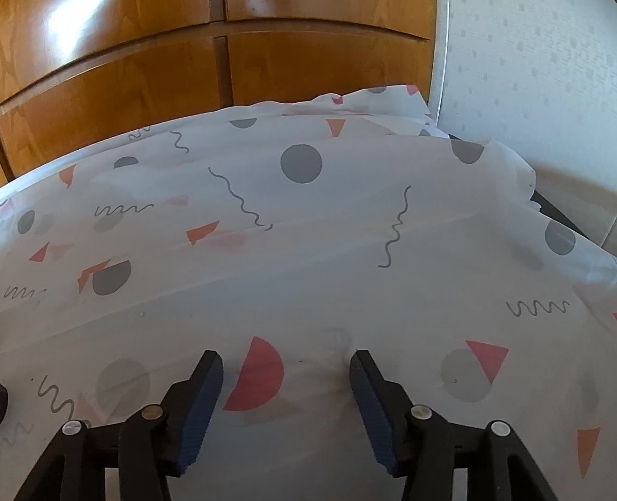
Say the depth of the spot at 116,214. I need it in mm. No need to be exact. 214 millimeters
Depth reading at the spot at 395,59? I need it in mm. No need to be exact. 415 millimeters
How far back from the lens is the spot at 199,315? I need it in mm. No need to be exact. 136 millimeters
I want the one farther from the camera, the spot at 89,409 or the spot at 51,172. the spot at 51,172
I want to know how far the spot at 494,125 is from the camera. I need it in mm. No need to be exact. 382 millimeters
